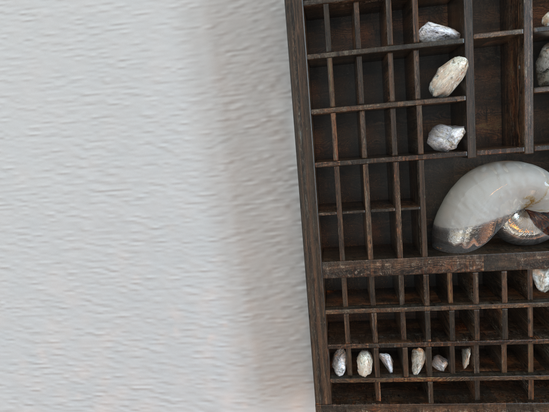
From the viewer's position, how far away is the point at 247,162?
465 millimetres

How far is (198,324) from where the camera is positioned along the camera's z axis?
1.60ft

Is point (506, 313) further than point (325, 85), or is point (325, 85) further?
point (325, 85)

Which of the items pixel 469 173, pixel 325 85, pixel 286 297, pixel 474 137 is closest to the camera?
pixel 474 137

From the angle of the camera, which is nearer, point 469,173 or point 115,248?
point 469,173

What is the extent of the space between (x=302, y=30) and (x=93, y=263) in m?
0.31

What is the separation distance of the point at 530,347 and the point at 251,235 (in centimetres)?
26

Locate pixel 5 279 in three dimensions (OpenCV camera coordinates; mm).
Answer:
(-289, 82, 509)

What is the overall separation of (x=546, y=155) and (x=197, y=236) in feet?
1.08

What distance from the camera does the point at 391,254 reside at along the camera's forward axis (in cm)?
41

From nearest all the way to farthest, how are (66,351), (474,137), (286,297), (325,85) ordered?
(474,137)
(325,85)
(286,297)
(66,351)

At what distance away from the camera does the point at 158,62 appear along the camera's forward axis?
466 millimetres

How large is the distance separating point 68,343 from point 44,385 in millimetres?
57

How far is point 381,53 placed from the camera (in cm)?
38

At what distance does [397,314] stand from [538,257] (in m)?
0.12

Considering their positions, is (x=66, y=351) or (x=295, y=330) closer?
(x=295, y=330)

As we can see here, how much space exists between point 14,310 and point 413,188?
432 millimetres

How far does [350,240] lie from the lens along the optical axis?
446 millimetres

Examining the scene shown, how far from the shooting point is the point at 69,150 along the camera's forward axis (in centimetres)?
49

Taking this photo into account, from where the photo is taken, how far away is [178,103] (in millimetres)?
468

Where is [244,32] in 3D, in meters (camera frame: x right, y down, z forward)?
(-0.03, -0.16, 0.45)

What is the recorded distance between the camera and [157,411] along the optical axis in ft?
1.65

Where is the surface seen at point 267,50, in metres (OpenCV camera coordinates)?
(-0.01, -0.14, 0.45)
